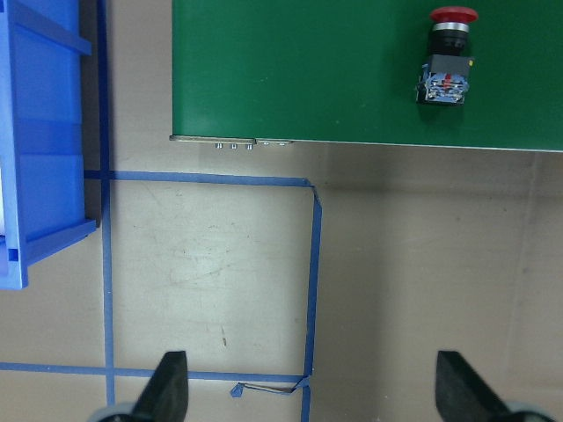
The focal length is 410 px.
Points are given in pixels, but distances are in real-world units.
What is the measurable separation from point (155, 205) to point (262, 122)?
0.549ft

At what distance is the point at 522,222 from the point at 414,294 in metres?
0.146

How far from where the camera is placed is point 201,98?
0.373 m

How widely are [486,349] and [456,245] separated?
0.472 feet

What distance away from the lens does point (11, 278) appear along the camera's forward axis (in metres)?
0.331

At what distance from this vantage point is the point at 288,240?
1.541ft

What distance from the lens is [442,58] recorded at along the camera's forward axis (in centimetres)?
35.1

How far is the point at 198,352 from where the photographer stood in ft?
1.640

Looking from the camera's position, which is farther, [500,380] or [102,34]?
[500,380]

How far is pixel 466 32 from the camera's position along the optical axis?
354 millimetres

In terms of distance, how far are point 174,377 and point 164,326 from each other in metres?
0.392

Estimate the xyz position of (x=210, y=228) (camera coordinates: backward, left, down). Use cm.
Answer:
(-46.6, 8.9, 1.9)

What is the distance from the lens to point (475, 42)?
36.4cm

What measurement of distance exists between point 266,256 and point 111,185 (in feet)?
0.624

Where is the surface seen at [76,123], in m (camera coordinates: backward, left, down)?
(-0.427, 0.222, -0.092)

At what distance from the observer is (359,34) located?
363mm

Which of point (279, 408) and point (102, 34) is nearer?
point (102, 34)

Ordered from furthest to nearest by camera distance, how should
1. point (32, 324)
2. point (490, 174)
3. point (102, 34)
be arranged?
point (32, 324)
point (490, 174)
point (102, 34)

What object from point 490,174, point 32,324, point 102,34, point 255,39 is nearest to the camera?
point 255,39

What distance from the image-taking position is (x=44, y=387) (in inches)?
20.08

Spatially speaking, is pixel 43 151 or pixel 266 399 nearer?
pixel 43 151

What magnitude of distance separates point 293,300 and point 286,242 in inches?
2.85

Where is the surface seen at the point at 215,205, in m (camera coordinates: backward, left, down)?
(-0.460, 0.083, -0.007)
